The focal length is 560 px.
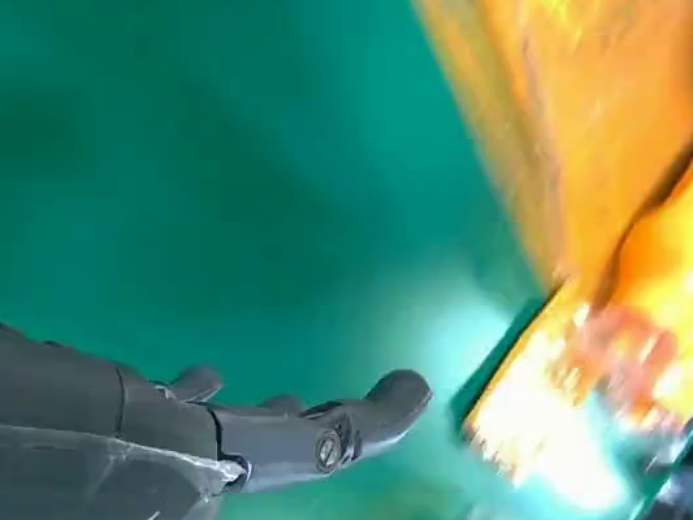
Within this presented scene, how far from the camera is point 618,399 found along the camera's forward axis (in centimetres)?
46.3

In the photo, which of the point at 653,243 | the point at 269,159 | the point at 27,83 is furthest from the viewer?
the point at 653,243

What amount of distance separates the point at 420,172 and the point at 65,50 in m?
0.164

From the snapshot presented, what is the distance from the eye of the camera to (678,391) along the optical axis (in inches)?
16.83

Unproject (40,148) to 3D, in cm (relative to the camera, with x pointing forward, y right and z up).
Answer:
(15.9, -9.1, 3.3)

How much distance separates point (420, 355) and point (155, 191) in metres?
0.186

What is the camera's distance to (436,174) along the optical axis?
27.8cm

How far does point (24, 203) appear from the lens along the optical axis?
160 millimetres

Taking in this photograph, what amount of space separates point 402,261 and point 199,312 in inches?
4.36

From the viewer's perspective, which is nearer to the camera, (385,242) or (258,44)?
(258,44)

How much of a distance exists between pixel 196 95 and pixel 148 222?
4.6 cm

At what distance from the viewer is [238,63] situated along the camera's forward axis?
0.633 feet

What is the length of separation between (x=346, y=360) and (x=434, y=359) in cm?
7.0

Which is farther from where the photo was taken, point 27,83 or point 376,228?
point 376,228

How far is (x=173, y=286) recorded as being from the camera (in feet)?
0.670

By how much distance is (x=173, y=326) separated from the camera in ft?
0.688

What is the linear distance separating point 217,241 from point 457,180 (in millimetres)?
134

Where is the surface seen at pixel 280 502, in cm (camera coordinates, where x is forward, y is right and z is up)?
(28.0, -3.4, -12.3)

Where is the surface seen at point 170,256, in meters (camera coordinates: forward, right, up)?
(0.200, -0.064, 0.001)

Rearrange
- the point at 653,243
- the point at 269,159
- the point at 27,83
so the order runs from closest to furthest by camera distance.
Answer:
the point at 27,83 < the point at 269,159 < the point at 653,243

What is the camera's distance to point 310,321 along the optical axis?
0.257 meters

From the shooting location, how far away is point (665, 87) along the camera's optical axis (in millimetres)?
355

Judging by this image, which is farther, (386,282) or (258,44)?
(386,282)
